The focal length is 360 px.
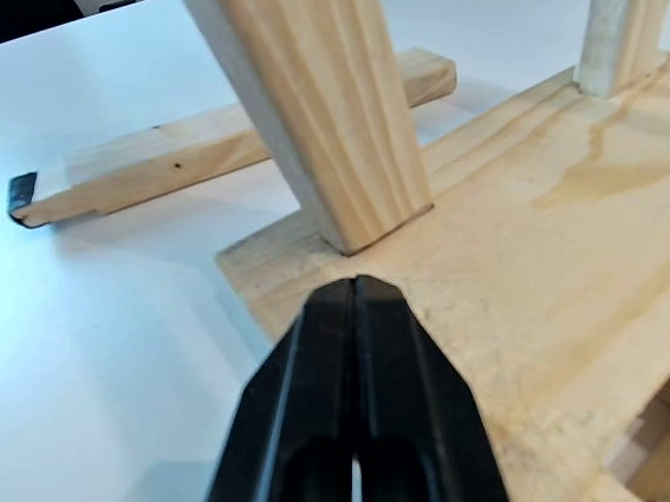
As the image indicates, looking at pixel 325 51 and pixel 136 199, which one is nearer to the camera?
pixel 325 51

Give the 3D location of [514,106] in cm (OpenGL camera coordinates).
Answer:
(9.0, 7.2, -18.4)

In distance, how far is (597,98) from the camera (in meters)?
0.179

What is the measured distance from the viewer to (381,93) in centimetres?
11.3

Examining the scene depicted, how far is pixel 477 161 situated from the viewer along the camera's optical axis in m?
0.155

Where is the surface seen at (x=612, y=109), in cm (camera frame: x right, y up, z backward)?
(13.1, 6.7, -17.1)

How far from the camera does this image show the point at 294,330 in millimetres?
70

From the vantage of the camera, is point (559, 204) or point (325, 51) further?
point (559, 204)

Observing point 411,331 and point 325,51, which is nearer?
point 411,331

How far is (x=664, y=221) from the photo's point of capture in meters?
0.116

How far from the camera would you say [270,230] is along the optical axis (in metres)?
0.140

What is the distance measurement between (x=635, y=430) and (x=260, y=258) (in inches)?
4.83

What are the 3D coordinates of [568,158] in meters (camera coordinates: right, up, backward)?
(0.096, 0.038, -0.149)

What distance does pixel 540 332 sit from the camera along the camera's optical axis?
3.70 inches

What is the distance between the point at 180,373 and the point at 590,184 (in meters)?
0.165

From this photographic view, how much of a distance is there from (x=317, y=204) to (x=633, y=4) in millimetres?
169

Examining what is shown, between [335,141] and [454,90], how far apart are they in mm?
185

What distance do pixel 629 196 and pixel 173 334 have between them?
0.175 metres

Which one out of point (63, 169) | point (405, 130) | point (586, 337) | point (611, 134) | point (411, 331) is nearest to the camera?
point (411, 331)

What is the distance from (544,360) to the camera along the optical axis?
0.088 meters

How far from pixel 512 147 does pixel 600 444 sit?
0.409 feet

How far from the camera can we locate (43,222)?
19.0 centimetres

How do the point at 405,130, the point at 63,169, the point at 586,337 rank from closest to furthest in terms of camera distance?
the point at 586,337 < the point at 405,130 < the point at 63,169
